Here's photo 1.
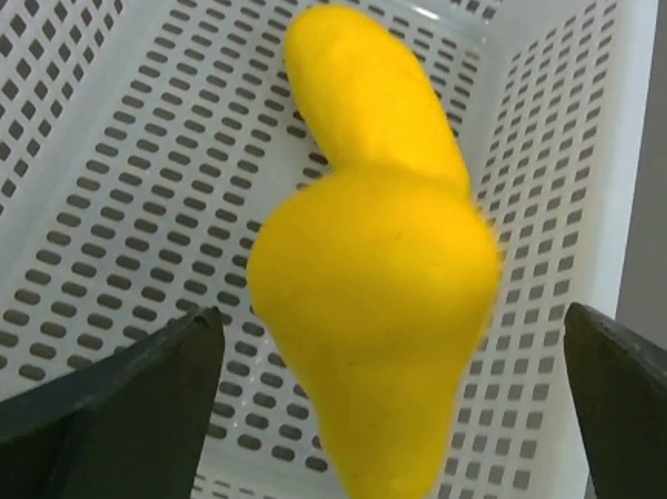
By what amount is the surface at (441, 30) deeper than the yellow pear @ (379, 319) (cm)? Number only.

15.3

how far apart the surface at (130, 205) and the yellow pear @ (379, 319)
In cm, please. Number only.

14.3

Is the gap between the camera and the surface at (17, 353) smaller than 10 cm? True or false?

false

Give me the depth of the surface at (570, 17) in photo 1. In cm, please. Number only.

29.4

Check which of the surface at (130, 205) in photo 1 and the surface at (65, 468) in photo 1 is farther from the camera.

surface at (130, 205) in photo 1

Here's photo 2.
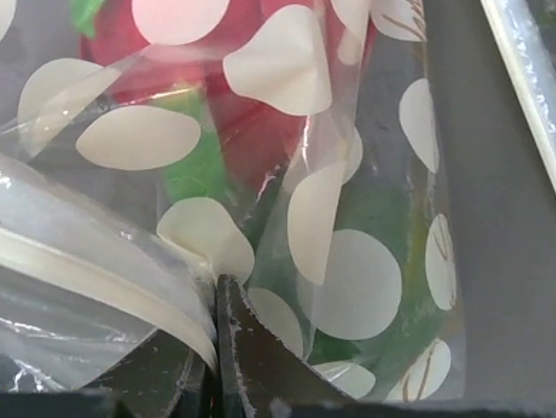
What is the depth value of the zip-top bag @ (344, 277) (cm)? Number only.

16.0

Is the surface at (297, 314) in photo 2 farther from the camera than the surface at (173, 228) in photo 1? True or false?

false

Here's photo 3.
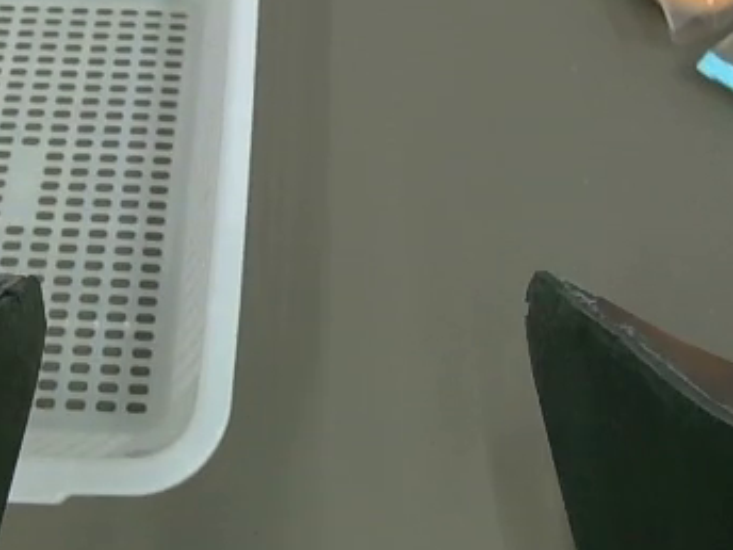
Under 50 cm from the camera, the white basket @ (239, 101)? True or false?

true

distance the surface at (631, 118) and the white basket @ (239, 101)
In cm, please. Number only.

26.6

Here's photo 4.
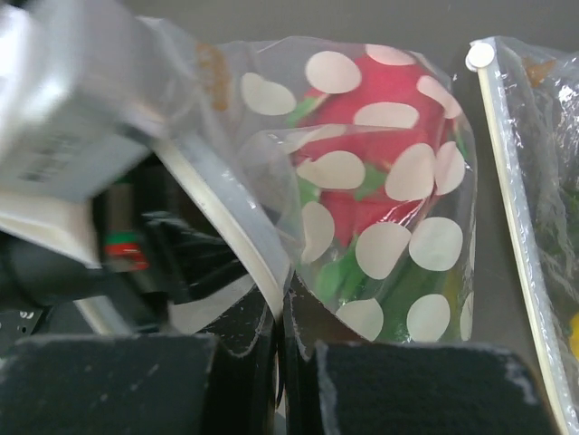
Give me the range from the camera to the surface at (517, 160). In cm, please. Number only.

22.7

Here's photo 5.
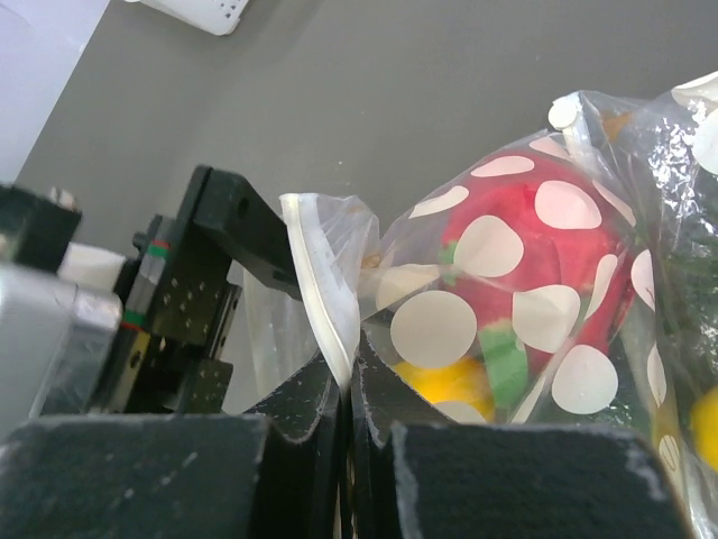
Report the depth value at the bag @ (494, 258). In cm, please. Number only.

17.9

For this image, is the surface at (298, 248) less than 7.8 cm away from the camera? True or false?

false

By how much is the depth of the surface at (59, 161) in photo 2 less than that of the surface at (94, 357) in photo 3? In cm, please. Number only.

27.2

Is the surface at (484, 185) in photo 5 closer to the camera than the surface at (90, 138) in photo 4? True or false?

false

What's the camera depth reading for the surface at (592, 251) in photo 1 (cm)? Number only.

21.4

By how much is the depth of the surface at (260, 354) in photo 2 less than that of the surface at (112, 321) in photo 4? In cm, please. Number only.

8.0

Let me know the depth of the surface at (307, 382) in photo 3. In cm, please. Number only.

44.9

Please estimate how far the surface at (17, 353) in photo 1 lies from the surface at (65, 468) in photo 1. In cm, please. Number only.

19.7

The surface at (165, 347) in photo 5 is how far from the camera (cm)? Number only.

17.3

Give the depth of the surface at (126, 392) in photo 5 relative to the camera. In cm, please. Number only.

14.0

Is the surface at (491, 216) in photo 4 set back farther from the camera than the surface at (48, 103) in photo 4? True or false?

true

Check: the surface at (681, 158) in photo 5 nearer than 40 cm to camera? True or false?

true

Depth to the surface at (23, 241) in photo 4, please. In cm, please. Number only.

13.5

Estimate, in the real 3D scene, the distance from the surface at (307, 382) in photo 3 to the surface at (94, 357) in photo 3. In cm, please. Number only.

11.3

